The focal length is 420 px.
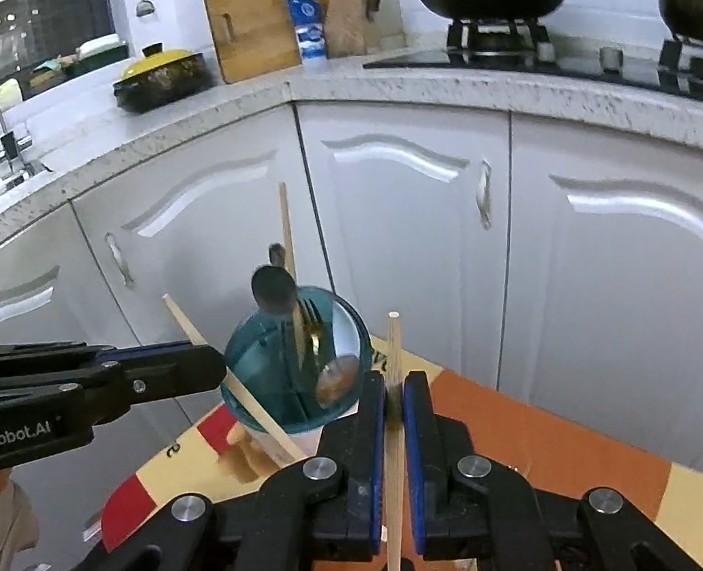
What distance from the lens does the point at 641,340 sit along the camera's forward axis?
52.5 cm

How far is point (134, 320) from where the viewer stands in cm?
68.0

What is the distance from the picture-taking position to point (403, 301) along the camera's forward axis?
0.89 meters

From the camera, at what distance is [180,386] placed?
15.4 centimetres

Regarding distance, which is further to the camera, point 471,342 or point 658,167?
point 471,342

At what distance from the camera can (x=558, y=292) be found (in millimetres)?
599

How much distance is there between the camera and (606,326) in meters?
0.56

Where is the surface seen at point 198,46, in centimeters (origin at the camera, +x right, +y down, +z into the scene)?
(-43.7, -65.4, 97.9)

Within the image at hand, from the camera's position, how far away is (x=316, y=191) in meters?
0.89

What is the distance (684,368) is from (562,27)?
83.9 centimetres

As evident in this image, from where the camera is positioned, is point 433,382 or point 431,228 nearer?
point 433,382

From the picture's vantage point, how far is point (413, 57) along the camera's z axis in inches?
27.84

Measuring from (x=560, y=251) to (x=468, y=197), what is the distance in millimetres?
166

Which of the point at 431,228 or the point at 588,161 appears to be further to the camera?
the point at 431,228

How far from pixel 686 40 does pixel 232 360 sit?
2.632 ft

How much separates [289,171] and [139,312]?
40.8 centimetres

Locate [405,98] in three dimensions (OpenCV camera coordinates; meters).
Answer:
(0.077, -0.278, 0.579)

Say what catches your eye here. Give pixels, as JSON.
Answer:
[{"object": "chopstick", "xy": [394, 448]}]
